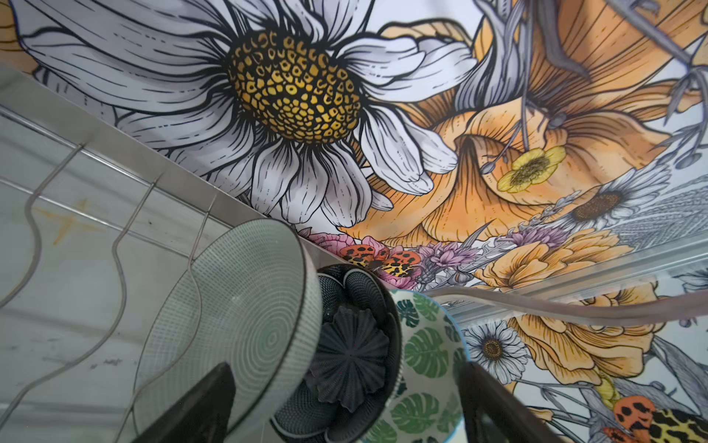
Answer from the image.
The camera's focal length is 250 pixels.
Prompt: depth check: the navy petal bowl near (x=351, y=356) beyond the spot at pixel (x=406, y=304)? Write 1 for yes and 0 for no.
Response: 0

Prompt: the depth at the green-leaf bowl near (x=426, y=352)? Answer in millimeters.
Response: 244

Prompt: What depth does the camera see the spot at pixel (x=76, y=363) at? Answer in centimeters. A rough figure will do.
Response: 13

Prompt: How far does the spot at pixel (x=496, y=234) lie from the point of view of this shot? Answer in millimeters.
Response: 365

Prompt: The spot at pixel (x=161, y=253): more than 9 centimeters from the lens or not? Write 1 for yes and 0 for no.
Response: 1

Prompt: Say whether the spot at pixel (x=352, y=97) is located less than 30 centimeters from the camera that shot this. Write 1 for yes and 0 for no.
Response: 1

